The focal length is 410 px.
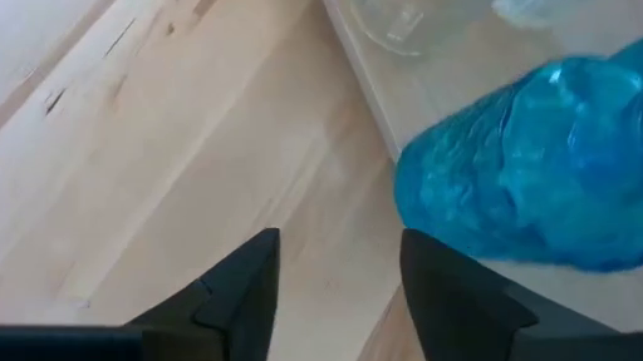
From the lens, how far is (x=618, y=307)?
207 mm

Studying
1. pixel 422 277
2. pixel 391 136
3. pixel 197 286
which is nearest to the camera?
pixel 197 286

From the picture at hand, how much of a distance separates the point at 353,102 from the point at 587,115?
142mm

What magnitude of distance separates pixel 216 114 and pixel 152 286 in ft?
0.319

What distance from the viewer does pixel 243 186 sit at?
8.74 inches

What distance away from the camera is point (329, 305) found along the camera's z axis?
0.733 ft

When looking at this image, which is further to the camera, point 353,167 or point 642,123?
point 353,167

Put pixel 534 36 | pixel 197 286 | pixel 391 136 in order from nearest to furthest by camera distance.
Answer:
pixel 197 286 → pixel 391 136 → pixel 534 36

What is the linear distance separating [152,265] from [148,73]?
0.341 ft

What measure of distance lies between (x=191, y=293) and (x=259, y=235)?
32 millimetres

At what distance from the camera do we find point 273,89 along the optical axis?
23.2 cm

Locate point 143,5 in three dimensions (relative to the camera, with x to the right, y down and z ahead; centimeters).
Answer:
(-10.0, -9.8, 22.3)

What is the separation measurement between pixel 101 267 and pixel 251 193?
85 millimetres

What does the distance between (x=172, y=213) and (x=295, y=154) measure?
74 mm

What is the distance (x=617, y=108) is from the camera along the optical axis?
0.110 metres

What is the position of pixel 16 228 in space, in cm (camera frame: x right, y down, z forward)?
(-15.3, 2.4, 19.8)

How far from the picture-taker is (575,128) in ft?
0.366

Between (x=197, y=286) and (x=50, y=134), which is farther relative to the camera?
(x=50, y=134)

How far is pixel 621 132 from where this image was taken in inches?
4.31

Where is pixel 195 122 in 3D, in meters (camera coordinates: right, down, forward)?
(-0.069, -0.032, 0.221)

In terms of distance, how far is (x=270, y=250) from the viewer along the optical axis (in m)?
0.089

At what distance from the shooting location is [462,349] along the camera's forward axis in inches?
2.97

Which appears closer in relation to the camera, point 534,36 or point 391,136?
point 391,136
